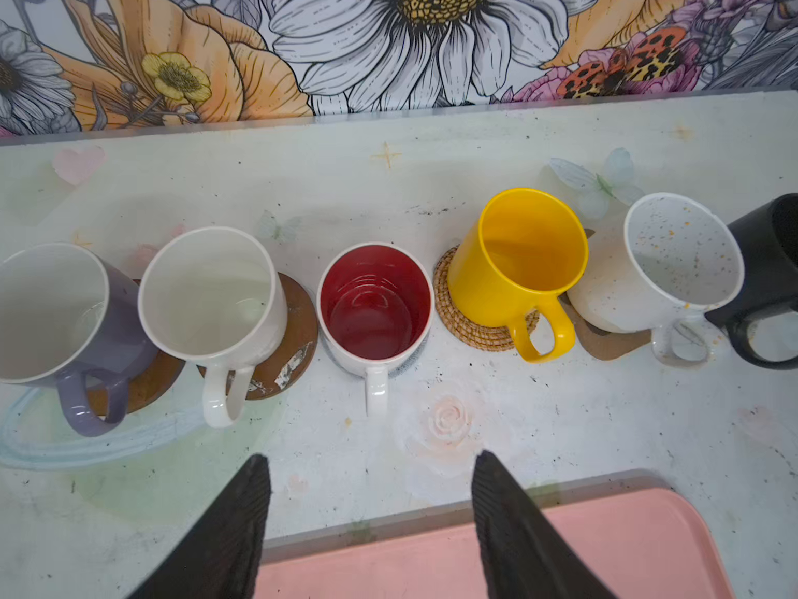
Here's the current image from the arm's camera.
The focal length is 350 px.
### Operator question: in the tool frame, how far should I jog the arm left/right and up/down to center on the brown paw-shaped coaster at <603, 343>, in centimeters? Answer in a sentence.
The sideways and vertical offset from the gripper's axis to the brown paw-shaped coaster at <603, 343> is 22.2 centimeters to the right and 11.3 centimeters down.

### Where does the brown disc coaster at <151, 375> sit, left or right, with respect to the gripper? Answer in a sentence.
In the photo, the brown disc coaster at <151, 375> is found to the left of the gripper.

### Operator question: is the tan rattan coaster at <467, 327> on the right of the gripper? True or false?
True

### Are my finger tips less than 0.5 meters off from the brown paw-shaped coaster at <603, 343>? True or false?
True

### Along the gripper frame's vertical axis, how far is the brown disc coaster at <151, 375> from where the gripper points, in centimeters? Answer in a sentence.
The up/down move of the end effector in its own frame that lines it up with the brown disc coaster at <151, 375> is 11.3 centimeters down.

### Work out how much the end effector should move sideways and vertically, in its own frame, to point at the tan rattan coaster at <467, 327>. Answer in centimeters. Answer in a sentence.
To line the gripper up with the tan rattan coaster at <467, 327> in its own frame, it should move 9.3 centimeters to the right and 10.0 centimeters down.

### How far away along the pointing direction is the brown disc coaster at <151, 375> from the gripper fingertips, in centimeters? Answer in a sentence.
In the gripper's forward direction, the gap from the tips to the brown disc coaster at <151, 375> measures 16.8 centimeters.

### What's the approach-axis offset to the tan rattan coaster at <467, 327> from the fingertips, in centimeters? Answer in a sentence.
The along-axis distance from the fingertips to the tan rattan coaster at <467, 327> works out to 21.2 centimeters.

